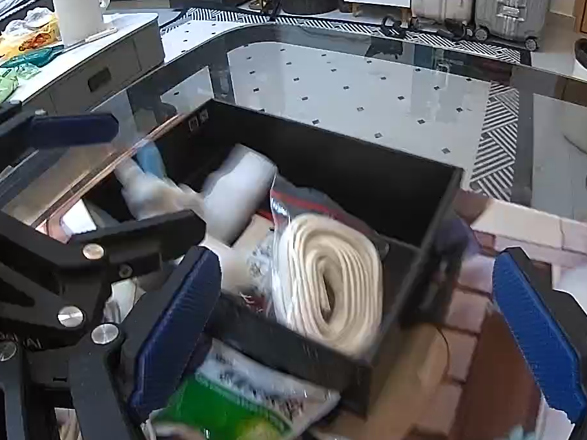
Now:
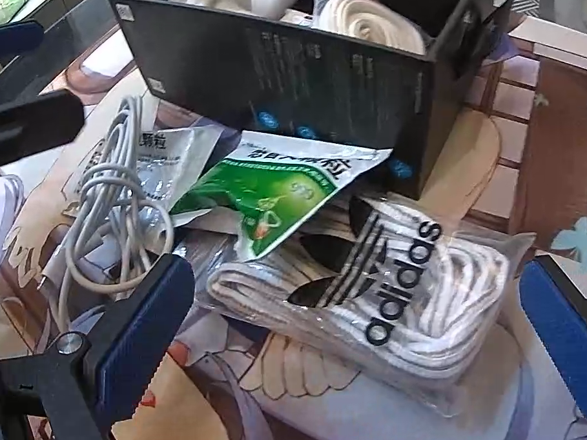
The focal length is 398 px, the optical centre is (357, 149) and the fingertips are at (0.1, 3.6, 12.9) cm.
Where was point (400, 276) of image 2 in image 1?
out of view
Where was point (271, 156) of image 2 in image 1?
[237, 384]
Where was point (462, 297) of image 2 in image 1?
out of view
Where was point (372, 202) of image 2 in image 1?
[322, 437]
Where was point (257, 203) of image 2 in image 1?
out of view
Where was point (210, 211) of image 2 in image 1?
[184, 431]
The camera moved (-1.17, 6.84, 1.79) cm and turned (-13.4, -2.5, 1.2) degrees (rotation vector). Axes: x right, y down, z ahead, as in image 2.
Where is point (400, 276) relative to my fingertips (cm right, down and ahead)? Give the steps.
Same point in image 1: out of view, so can't triangulate
Depth ~ 12.1 cm
Right of the camera = (x - centre x) * depth / focal length = (400 - 357) * 12.1 / 398 = 1.3 cm
Down from the camera = (y - centre y) * depth / focal length = (276 - 149) * 12.1 / 398 = 3.9 cm
From the fingertips = (right, down, depth) - fingertips = (1.3, 3.9, 12.1) - (0.1, 3.6, 12.9) = (1.2, 0.3, -0.8) cm
Would the fingertips close on that exact spot? yes
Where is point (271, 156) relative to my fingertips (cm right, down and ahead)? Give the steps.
Same point in image 1: (237, 384)
Lens distortion: too large to triangulate
Depth ~ 15.8 cm
Right of the camera = (x - centre x) * depth / focal length = (271 - 357) * 15.8 / 398 = -3.4 cm
Down from the camera = (y - centre y) * depth / focal length = (156 - 149) * 15.8 / 398 = 0.3 cm
From the fingertips = (right, down, depth) - fingertips = (-3.4, 0.3, 15.8) - (0.1, 3.6, 12.9) = (-3.5, -3.3, 2.9) cm
Would the fingertips close on that exact spot? no
